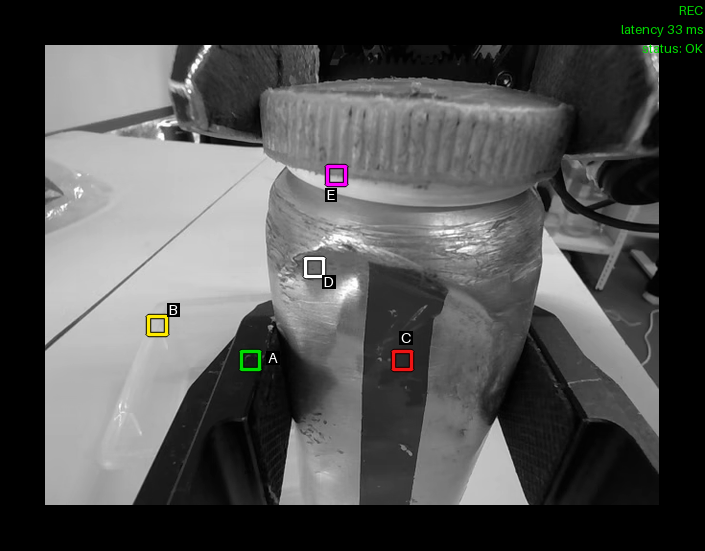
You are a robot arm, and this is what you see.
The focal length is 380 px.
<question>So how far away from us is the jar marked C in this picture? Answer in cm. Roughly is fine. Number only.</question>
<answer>6</answer>
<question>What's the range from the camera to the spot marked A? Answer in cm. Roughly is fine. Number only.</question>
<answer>7</answer>
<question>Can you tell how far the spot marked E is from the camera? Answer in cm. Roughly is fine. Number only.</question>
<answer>5</answer>
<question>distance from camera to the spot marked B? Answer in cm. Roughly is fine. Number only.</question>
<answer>20</answer>
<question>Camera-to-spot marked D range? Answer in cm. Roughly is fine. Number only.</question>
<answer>6</answer>
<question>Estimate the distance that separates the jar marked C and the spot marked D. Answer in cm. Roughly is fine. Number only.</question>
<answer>2</answer>
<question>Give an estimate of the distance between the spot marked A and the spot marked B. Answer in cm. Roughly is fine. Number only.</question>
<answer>16</answer>
